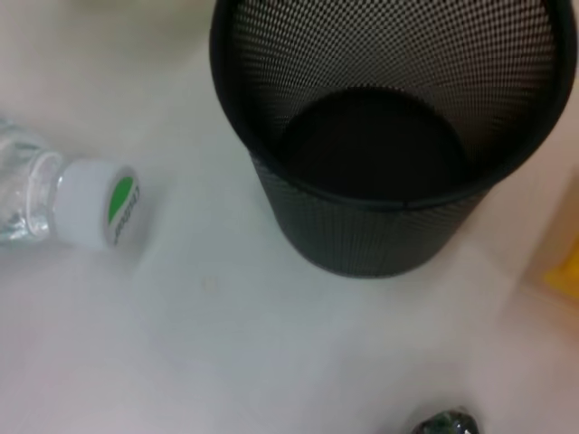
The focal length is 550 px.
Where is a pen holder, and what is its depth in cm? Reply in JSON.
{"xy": [390, 135], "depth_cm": 22.4}
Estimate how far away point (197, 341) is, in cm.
21.4
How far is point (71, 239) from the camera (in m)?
0.195
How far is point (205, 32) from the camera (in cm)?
25.2
